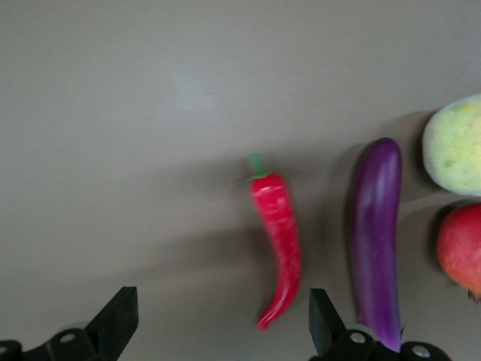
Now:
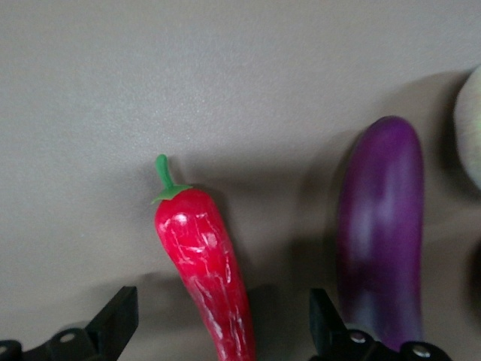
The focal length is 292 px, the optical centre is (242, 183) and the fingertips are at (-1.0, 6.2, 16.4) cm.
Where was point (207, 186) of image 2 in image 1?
[277, 171]
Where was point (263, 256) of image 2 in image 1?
[307, 213]
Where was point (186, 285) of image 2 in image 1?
[265, 225]
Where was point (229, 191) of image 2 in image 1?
[289, 174]
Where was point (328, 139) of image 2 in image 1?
[348, 147]
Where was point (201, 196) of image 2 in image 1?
[279, 177]
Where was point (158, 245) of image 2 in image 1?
[245, 206]
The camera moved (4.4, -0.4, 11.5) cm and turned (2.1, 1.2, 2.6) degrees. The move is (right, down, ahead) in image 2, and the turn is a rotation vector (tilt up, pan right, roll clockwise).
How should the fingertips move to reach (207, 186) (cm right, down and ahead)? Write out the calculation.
In image 1: (277, 171)
Lens distortion: small
Corrected for the turn = (277, 171) rotated by (-2.1, -1.2, -2.6) degrees = (270, 180)
Disparity in x = 270 - 207 = 63 px
Pixels from centre = 270 - 242 = 28 px
Depth = (focal length * move right - pixels from centre * move ahead) / disparity = (292 * 4.4 - 28 * 11.5) / 63 = (1284.8 - 322) / 63 = 962.8 / 63 = 15.3 cm
Right of the camera = (x - centre x) * depth / focal length = (207 - 242) * 15.3 / 292 = -1.8 cm
Down from the camera = (y - centre y) * depth / focal length = (186 - 183) * 15.3 / 292 = 0.2 cm
From the fingertips = (right, down, depth) - fingertips = (-1.8, 0.2, 15.3) - (-1.0, 6.2, 16.4) = (-0.8, -6.0, -1.1) cm
Between the fingers? no
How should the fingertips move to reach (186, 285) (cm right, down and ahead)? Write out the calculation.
In image 1: (265, 225)
Lens distortion: small
Corrected for the turn = (265, 225) rotated by (-2.1, -1.2, -2.6) degrees = (261, 235)
Disparity in x = 261 - 186 = 75 px
Pixels from centre = 261 - 242 = 19 px
Depth = (focal length * move right - pixels from centre * move ahead) / disparity = (292 * 4.4 - 19 * 11.5) / 75 = (1284.8 - 218.5) / 75 = 1066.3 / 75 = 14.2 cm
Right of the camera = (x - centre x) * depth / focal length = (186 - 242) * 14.2 / 292 = -2.7 cm
Down from the camera = (y - centre y) * depth / focal length = (285 - 183) * 14.2 / 292 = 5.0 cm
From the fingertips = (right, down, depth) - fingertips = (-2.7, 5.0, 14.2) - (-1.0, 6.2, 16.4) = (-1.7, -1.2, -2.2) cm
Between the fingers? maybe
